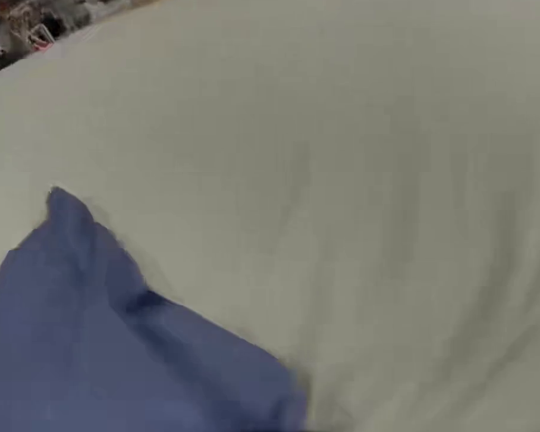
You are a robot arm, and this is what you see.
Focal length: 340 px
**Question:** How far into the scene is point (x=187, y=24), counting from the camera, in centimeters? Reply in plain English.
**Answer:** It's 43.4 cm away.

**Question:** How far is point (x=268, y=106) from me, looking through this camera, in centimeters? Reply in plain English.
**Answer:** I'd estimate 23.2 cm.

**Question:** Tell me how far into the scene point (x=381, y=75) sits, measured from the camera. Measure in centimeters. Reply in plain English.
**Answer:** It's 23.7 cm away.

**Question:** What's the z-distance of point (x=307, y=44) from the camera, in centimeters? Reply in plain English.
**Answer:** I'd say 29.5 cm.

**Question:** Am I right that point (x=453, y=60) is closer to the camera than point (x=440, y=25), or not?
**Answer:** yes

